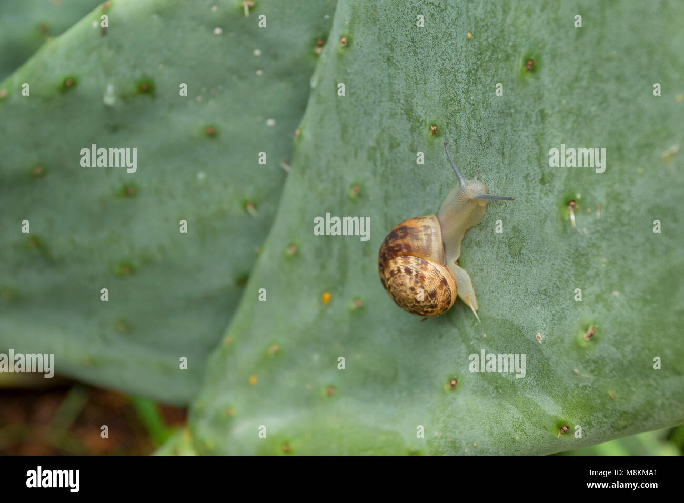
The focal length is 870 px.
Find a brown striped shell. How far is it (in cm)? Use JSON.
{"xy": [417, 268], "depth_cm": 25.3}
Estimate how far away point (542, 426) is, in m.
0.25
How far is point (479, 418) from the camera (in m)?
0.26
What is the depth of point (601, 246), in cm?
22.8
